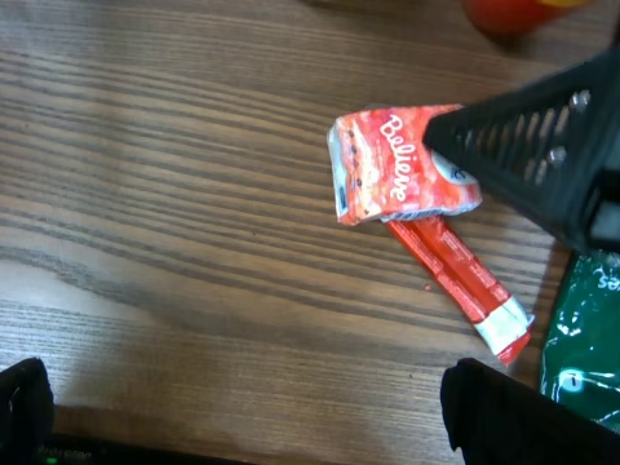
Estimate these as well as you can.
Taken left-right from the claw, the green pouch at pixel (x=605, y=350) is located 0.21 m right.
